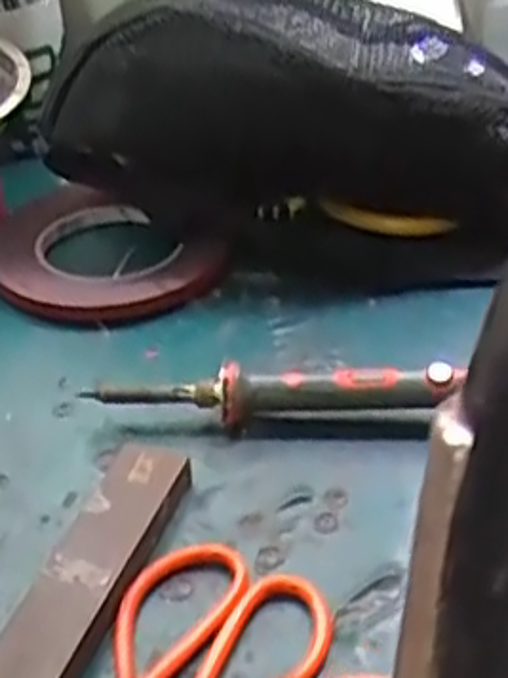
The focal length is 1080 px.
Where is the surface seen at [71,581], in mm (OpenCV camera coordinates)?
(-69, 91, 399)

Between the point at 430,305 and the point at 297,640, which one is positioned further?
the point at 430,305

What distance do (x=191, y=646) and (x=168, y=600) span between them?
0.027m

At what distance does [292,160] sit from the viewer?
0.580 metres

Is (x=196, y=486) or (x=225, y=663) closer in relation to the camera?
(x=225, y=663)

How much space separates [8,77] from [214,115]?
0.134m

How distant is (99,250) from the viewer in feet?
2.046

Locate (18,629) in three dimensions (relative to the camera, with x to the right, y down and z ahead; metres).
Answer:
(-0.086, 0.106, 0.383)

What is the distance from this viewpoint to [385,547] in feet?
1.392

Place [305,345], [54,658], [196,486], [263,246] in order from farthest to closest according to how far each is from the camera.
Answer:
[263,246] → [305,345] → [196,486] → [54,658]

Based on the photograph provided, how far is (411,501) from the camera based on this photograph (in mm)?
444

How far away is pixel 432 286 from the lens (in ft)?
1.840

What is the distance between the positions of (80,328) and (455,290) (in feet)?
0.630

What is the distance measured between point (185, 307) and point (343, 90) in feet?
0.436

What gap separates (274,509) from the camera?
44.5 centimetres

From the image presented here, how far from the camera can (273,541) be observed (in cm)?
43.0

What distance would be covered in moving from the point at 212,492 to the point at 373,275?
0.555 feet

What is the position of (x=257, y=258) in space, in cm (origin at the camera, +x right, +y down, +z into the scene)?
(0.2, -4.3, 57.8)

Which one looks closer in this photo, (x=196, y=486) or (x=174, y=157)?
(x=196, y=486)

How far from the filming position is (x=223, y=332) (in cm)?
53.8

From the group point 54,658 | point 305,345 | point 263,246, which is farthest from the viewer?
point 263,246

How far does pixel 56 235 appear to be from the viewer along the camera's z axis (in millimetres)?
613

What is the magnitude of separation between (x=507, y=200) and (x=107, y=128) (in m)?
0.212
